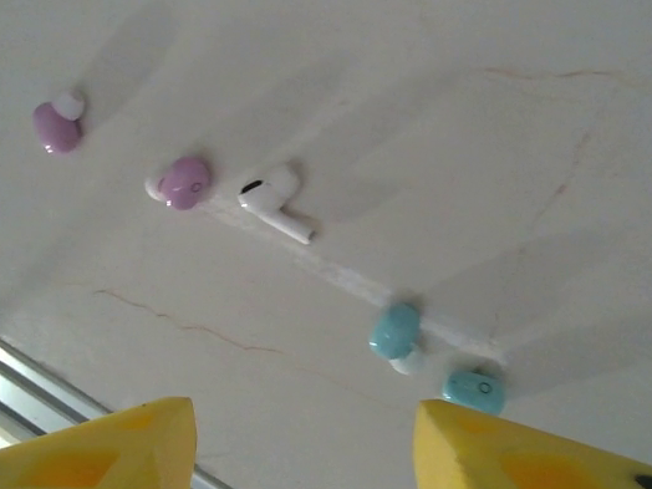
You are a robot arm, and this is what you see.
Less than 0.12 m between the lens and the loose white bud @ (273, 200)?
nope
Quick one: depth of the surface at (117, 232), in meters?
around 0.21 m
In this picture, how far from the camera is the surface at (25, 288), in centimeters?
around 24 cm
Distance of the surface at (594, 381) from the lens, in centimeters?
around 17 cm
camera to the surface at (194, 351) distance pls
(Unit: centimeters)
around 22 cm
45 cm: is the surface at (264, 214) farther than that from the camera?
nope
